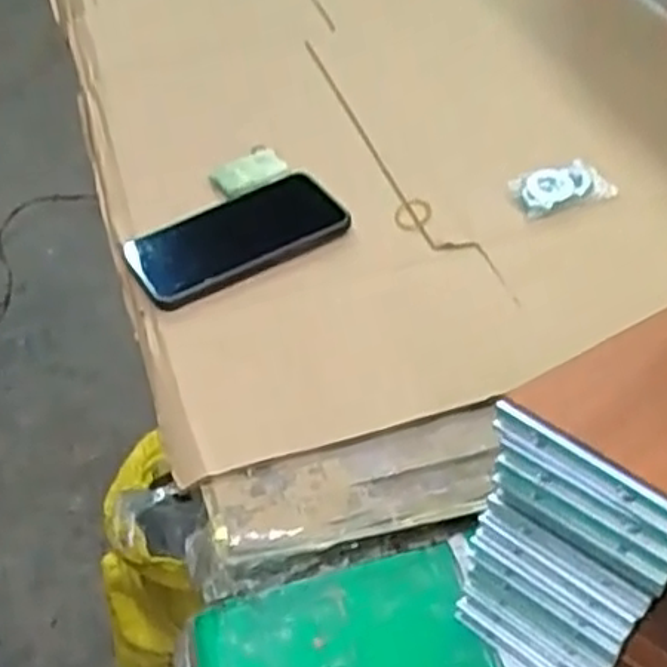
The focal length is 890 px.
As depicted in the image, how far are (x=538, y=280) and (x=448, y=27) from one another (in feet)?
1.78

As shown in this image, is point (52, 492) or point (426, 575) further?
point (52, 492)

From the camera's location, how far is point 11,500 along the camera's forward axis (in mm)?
1347

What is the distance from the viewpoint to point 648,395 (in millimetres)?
350

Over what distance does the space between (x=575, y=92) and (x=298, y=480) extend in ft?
2.32

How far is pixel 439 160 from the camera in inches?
43.21

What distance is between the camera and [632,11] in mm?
992

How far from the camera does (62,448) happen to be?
1.44m

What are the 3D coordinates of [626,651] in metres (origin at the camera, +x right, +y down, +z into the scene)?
(0.127, 0.138, 0.383)

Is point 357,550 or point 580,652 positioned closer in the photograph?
point 580,652

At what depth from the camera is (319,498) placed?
1.721 ft

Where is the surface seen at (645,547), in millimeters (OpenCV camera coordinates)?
(119, 82, 339)

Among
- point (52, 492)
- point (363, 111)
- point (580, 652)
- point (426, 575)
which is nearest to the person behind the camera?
point (580, 652)

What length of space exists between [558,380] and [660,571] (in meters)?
0.08

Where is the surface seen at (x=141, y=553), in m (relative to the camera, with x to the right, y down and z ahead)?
(-0.172, 0.197, 0.773)

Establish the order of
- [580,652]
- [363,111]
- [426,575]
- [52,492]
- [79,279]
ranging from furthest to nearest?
[79,279]
[52,492]
[363,111]
[426,575]
[580,652]

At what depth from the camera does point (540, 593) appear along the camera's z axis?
404 mm

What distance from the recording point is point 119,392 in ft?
5.04

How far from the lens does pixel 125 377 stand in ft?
5.15

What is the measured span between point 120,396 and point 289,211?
3.012 feet

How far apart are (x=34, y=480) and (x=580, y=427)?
3.953ft

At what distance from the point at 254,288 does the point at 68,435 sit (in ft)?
3.02

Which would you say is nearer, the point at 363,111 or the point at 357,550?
the point at 357,550
